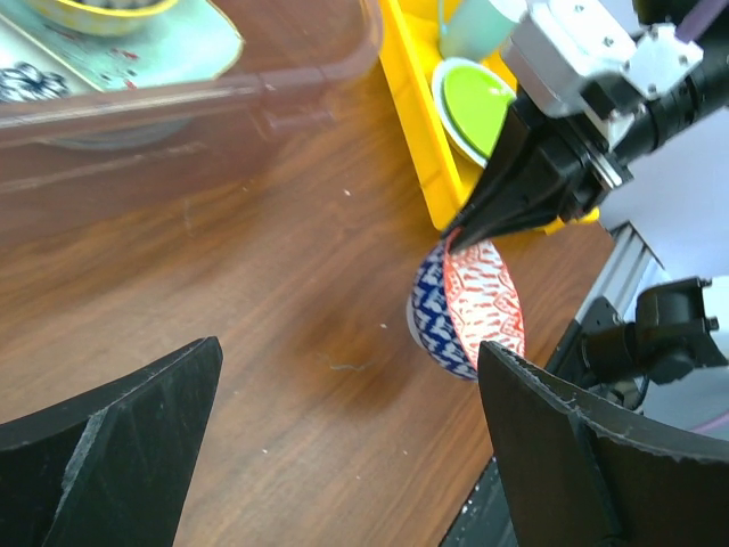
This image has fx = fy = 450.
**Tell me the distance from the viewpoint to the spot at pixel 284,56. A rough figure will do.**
0.48 m, roughly.

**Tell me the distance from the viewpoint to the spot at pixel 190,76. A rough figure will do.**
0.34 m, roughly.

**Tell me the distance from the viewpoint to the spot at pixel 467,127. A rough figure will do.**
0.53 m, roughly.

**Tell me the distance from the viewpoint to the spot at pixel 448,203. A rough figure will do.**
0.46 m, roughly.

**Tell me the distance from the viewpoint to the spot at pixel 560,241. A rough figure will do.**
0.61 m, roughly.

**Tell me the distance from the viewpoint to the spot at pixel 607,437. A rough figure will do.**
0.07 m, roughly.

